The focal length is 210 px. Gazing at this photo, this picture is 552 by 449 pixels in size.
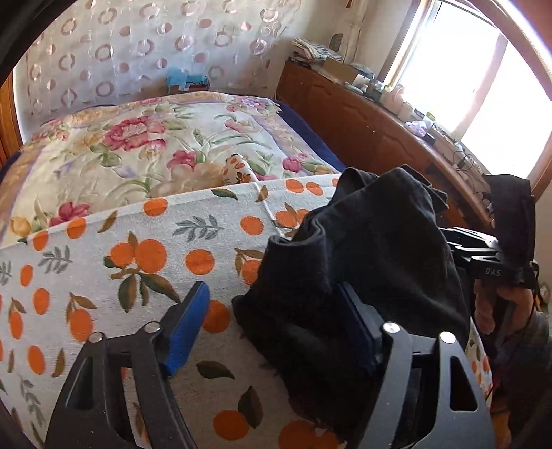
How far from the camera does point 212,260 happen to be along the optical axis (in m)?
0.143

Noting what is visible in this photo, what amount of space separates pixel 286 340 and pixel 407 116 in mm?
1646

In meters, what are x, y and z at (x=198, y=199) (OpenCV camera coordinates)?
(-0.061, -0.028, 0.171)

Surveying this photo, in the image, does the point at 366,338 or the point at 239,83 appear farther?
the point at 239,83

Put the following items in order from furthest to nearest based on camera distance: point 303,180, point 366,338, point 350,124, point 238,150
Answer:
point 350,124, point 238,150, point 303,180, point 366,338

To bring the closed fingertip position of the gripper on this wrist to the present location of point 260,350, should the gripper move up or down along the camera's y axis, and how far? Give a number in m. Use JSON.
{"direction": "down", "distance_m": 0.038}

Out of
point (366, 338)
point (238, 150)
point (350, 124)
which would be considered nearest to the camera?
point (366, 338)

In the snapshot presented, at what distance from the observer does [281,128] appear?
2.986 feet

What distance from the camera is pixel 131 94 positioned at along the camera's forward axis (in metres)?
1.162

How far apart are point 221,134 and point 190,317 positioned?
775mm

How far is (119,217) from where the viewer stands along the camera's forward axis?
137mm

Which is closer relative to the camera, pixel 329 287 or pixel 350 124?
pixel 329 287

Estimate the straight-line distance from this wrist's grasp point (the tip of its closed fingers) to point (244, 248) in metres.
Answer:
0.040

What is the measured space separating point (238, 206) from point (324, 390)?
154 millimetres

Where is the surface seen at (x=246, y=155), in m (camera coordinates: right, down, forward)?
(-0.084, -0.259, 0.679)

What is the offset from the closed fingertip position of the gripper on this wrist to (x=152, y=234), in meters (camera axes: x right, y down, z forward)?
(-0.087, -0.033, 0.009)

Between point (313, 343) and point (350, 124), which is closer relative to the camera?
point (313, 343)

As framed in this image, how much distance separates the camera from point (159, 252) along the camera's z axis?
13.4 centimetres

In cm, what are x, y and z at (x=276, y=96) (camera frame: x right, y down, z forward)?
(5.6, -135.5, 180.7)

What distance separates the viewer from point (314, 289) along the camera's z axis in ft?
0.341

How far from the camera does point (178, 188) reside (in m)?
0.505

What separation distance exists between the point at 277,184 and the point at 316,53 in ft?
6.015

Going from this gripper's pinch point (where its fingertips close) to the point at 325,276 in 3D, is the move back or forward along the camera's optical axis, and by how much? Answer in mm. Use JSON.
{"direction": "back", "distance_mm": 26}

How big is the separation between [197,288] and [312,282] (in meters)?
0.058

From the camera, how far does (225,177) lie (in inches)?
22.26

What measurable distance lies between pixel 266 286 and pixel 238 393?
2.67 inches

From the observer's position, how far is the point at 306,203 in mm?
208
